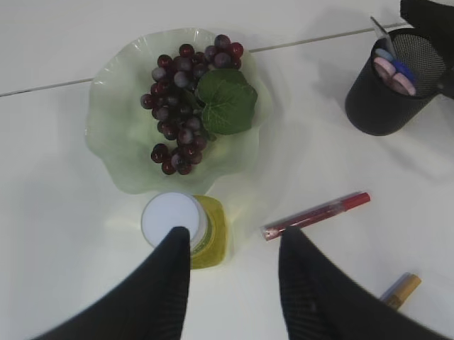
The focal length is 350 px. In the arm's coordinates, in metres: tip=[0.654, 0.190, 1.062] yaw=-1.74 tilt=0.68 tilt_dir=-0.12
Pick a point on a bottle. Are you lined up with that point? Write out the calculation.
Bottle: at (201, 214)
Going straight down, the gripper lands at: (240, 264)
Offset right in the image ~ -0.023 m
Offset up in the image ~ 0.028 m
Image right, in the arm's axes = (cos(yaw), sin(yaw)) = (cos(-1.74), sin(-1.74)) = (-0.168, -0.986)
Image up, in the arm's axes = (-sin(yaw), cos(yaw)) = (0.986, -0.168)
Move = offset right * image right + offset up * image up = -0.023 * (-0.168, -0.986) + 0.028 * (0.986, -0.168) = (0.031, 0.018) m
New position = tip + move = (0.654, 0.190) + (0.031, 0.018) = (0.685, 0.208) m
Distance to move = sqrt(0.031**2 + 0.018**2) = 0.036 m
Lined up (within 0.02 m)? 0.036 >= 0.02, so no
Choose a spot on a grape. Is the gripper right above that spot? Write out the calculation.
Grape: at (221, 40)
Going straight down, the gripper lands at: (240, 264)
Offset right in the image ~ -0.019 m
Offset up in the image ~ 0.244 m
Image right, in the arm's axes = (cos(yaw), sin(yaw)) = (cos(-1.74), sin(-1.74)) = (-0.168, -0.986)
Image up, in the arm's axes = (-sin(yaw), cos(yaw)) = (0.986, -0.168)
Move = offset right * image right + offset up * image up = -0.019 * (-0.168, -0.986) + 0.244 * (0.986, -0.168) = (0.244, -0.022) m
New position = tip + move = (0.654, 0.190) + (0.244, -0.022) = (0.898, 0.168) m
Distance to move = sqrt(0.244**2 + (-0.022)**2) = 0.245 m
Lined up (within 0.02 m)? 0.245 >= 0.02, so no
